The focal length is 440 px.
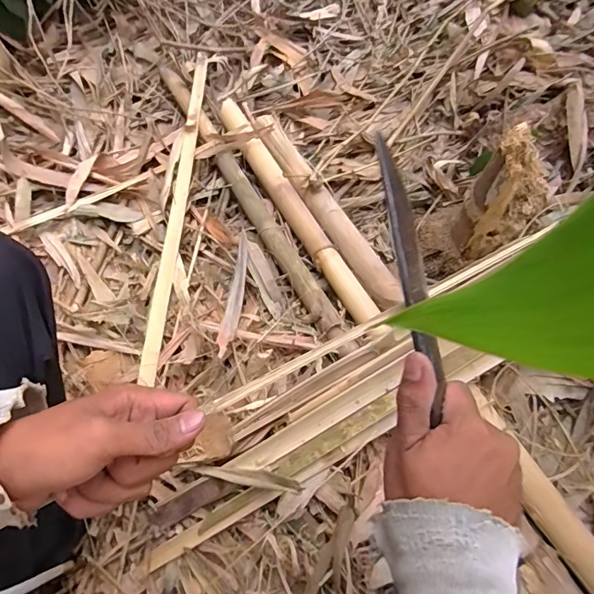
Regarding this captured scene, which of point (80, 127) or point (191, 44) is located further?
point (191, 44)

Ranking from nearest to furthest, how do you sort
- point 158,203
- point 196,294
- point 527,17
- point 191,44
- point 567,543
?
point 567,543 < point 196,294 < point 158,203 < point 191,44 < point 527,17

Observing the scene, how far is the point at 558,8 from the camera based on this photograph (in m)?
1.13

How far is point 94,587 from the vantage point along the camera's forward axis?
53.0cm

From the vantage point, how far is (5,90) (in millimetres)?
807

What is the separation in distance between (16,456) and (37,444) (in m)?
0.01

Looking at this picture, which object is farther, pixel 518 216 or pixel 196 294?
pixel 196 294

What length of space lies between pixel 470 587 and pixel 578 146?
0.79m

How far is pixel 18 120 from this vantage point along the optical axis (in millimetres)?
829

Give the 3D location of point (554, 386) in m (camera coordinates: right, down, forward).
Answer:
(0.366, 0.127, 0.622)

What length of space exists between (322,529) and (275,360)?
0.24 metres

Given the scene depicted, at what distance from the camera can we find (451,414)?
27.6cm

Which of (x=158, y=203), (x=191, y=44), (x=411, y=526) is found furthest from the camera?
(x=191, y=44)

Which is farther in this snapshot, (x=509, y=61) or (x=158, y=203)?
(x=509, y=61)

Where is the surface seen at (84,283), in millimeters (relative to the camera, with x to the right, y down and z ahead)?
(-350, -23, 723)

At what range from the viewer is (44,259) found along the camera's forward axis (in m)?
0.73

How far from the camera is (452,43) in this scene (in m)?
1.06

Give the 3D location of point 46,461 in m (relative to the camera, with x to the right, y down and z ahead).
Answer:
(-0.134, 0.088, 0.235)

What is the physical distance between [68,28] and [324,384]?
2.886 ft

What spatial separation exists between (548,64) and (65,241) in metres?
1.07

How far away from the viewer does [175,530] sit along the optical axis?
570mm

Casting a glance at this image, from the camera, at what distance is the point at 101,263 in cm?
75.5

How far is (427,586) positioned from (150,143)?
0.86m
